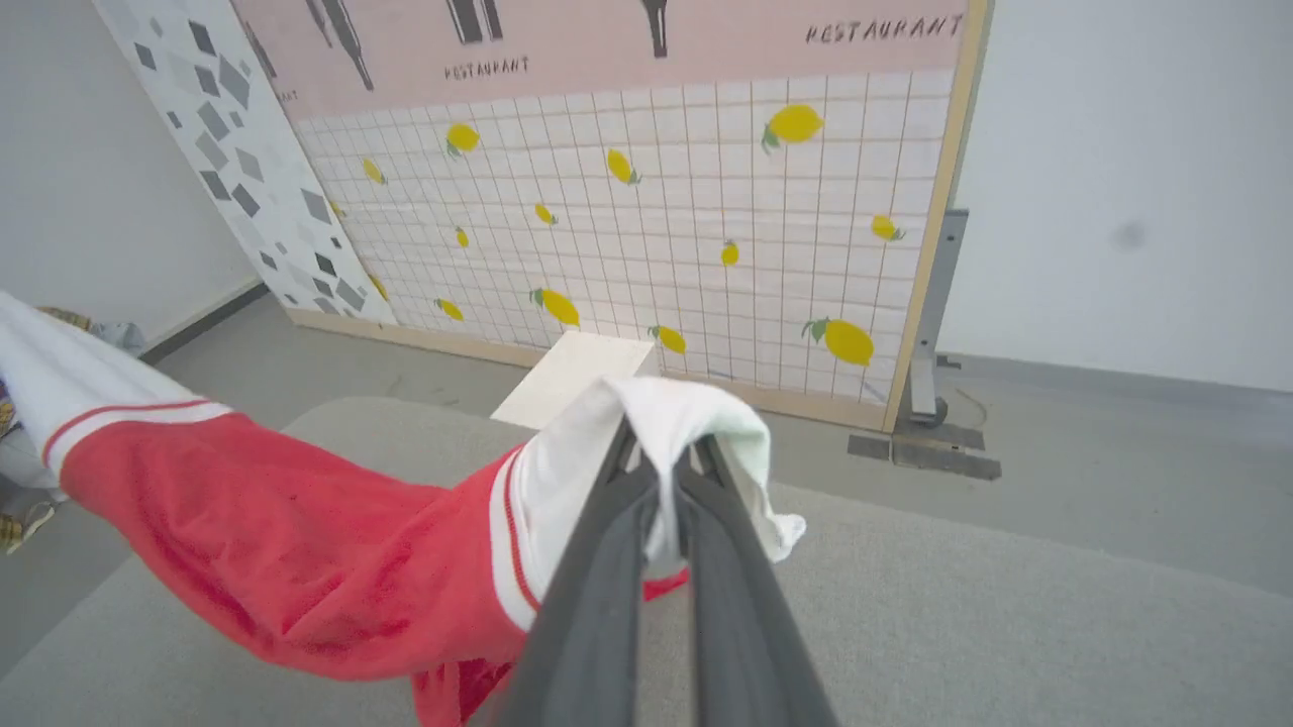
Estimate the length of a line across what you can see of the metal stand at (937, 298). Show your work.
True span ~ 37.0 cm
Edges: (924, 424), (947, 211)
Span in pixels = sqrt((947 - 924)**2 + (424 - 211)**2) = 214 px
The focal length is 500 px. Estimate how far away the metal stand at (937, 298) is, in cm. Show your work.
Depth = focal length * true span / span in pixels = 500 * 37.0 / 214 = 86.4 cm
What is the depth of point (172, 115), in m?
1.194
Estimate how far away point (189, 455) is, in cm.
23.5
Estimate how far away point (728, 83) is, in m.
0.688
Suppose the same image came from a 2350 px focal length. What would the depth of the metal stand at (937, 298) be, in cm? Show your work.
Depth = focal length * true span / span in pixels = 2350 * 37.0 / 214 = 406.3 cm
